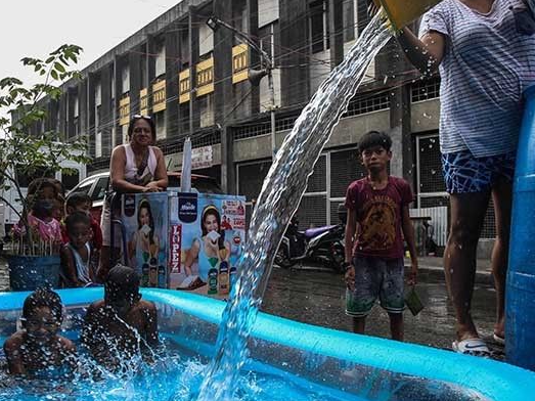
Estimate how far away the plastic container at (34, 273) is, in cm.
410.5
